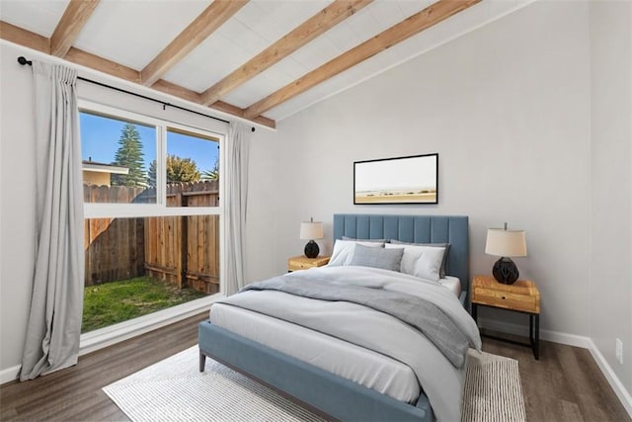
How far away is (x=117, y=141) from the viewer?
308cm

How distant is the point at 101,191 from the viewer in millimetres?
2934

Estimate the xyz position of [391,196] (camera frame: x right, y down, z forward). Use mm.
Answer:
(966, -189, 3775)

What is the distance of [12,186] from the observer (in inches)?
90.7

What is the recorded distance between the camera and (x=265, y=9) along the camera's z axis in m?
2.59

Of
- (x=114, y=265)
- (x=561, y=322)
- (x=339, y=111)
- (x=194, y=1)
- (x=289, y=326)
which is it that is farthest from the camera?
(x=339, y=111)

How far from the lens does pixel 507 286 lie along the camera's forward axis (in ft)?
8.98

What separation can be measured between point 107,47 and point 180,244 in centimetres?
233

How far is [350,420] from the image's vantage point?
5.16 ft

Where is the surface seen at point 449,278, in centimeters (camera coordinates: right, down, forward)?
(142, 71, 312)

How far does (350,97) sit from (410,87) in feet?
2.79

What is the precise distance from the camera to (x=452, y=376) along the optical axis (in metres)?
1.62

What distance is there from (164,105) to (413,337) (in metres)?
3.40

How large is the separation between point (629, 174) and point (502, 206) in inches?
46.3

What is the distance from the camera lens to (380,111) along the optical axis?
3889mm

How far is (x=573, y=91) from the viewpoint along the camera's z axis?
2.78 m

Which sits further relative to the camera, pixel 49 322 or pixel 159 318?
pixel 159 318

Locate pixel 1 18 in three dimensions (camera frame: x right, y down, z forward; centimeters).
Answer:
(-236, -145, 222)

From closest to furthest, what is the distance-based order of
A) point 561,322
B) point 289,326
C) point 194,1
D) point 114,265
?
point 289,326 → point 194,1 → point 561,322 → point 114,265

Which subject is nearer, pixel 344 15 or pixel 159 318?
pixel 344 15

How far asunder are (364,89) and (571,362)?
3634 mm

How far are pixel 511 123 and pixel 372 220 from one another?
1809mm
